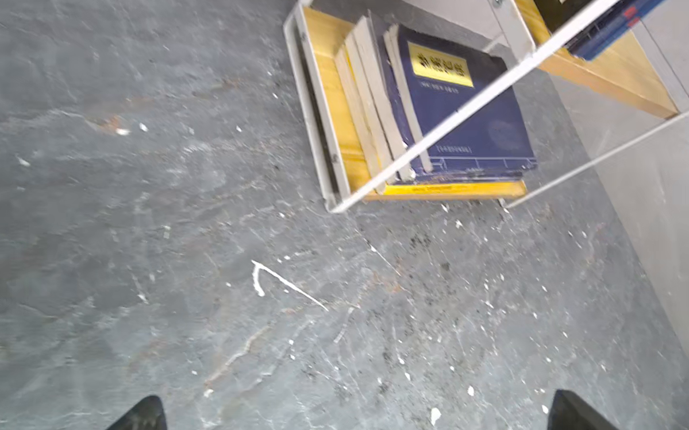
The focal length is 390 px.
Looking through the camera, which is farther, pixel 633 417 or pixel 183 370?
pixel 633 417

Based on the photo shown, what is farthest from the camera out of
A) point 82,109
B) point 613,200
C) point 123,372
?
point 613,200

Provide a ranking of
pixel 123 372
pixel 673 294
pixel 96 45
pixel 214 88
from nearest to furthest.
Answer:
pixel 123 372
pixel 96 45
pixel 214 88
pixel 673 294

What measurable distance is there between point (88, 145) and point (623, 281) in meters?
0.759

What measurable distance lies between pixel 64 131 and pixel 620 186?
92.6 cm

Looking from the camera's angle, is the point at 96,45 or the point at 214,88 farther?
the point at 214,88

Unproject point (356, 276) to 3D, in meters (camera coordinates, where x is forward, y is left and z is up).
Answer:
(0.329, -0.011, -0.048)

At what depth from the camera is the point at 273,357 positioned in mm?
268

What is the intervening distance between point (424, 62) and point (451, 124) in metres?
0.131

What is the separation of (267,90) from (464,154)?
0.188 m

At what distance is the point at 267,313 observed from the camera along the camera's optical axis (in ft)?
0.908

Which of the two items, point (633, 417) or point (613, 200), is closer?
point (633, 417)

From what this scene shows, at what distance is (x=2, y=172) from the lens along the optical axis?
0.743 feet

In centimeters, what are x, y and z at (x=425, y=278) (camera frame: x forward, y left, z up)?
(37.3, -7.9, -5.6)

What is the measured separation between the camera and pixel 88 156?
0.833 feet

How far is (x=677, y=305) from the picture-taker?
0.716 meters

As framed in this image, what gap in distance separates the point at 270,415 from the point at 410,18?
525 millimetres

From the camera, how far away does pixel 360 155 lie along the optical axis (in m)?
0.340

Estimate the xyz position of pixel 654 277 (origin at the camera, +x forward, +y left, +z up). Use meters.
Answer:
(0.745, -0.617, -0.114)

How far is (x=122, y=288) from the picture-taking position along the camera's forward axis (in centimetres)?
23.6

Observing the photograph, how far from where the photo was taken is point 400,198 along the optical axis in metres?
0.362

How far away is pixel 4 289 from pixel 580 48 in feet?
1.119

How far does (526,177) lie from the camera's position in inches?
22.76
